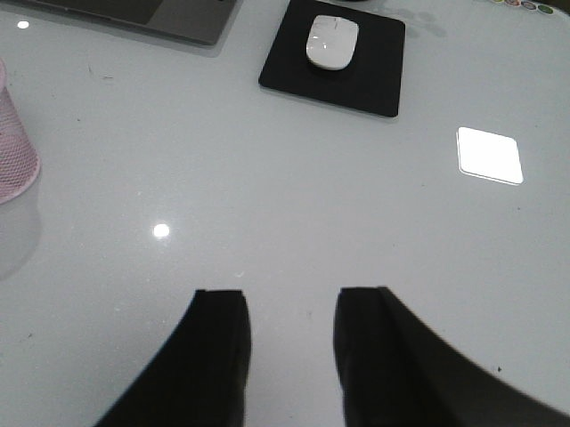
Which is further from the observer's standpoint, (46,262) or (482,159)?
(482,159)

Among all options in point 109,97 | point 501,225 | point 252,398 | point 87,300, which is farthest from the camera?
point 109,97

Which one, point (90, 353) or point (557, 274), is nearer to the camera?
point (90, 353)

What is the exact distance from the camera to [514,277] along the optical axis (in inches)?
15.39

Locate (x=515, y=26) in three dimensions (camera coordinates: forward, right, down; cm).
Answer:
(65.6, 34.6, -26.3)

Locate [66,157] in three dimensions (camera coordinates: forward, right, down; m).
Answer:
(0.403, -0.197, -0.042)

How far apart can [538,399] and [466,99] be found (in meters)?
0.346

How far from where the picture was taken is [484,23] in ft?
2.132

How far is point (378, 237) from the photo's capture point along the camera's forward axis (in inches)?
15.61

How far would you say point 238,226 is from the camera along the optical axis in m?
0.383

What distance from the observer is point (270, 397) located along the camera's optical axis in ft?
0.998

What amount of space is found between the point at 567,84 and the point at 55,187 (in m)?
0.625

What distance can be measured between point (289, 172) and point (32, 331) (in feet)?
0.816

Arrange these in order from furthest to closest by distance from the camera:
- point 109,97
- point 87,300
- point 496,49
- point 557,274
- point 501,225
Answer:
1. point 496,49
2. point 109,97
3. point 501,225
4. point 557,274
5. point 87,300

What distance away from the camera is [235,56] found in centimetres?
52.7

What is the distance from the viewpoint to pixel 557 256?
41.1 cm

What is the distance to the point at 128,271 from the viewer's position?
345mm

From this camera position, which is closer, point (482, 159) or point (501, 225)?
point (501, 225)

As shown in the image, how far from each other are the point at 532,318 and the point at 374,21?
0.430 m

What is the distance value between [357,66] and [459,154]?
6.54 inches

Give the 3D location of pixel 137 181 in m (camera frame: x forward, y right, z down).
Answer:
(0.398, -0.131, -0.020)

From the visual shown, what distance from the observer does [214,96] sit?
47.9 centimetres

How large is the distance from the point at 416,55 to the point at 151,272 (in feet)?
1.439
